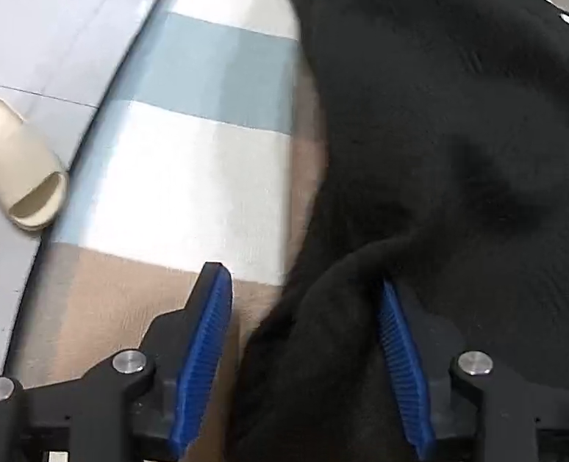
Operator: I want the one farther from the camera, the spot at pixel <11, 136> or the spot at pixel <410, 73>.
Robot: The spot at pixel <11, 136>
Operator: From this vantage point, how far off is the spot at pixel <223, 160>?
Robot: About 7.3 inches
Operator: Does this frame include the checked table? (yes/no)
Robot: Yes
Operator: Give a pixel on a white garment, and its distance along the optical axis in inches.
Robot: Not in the image
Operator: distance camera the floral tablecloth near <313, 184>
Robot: Not visible
